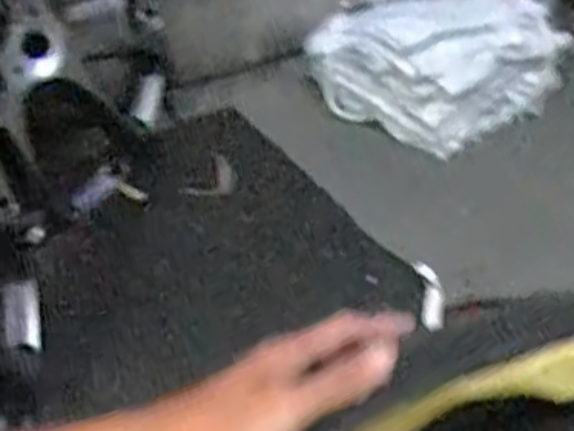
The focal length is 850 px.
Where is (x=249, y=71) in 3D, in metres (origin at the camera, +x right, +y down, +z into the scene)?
(-0.053, -0.204, 1.205)

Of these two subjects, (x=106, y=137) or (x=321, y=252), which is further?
(x=106, y=137)

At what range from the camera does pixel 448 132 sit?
1055 millimetres

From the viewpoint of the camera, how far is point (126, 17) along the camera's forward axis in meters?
1.101

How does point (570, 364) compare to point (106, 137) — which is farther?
point (106, 137)

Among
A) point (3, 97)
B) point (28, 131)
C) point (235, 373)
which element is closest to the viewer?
point (235, 373)

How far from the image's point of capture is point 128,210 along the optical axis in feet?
3.363

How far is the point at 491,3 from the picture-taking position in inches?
43.12

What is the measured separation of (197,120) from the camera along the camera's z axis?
1190 millimetres

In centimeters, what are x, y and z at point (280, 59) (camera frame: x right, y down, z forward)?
(-1.0, -23.0, 125.2)

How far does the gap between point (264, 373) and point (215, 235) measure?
1.933 feet

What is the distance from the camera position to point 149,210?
1033 millimetres

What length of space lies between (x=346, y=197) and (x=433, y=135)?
0.483 feet

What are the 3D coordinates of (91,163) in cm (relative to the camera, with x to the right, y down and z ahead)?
(-25.7, -6.8, 112.2)

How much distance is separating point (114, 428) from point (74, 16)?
739mm

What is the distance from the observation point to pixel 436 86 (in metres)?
1.020

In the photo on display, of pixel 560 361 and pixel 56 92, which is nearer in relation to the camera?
pixel 560 361

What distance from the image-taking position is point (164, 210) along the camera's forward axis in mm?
1036

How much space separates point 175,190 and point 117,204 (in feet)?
0.231

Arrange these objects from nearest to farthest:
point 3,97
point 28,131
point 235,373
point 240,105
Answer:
point 235,373 → point 3,97 → point 28,131 → point 240,105

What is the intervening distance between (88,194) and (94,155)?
0.175 m

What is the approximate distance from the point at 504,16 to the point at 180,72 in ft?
1.366

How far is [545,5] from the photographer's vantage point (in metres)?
1.153
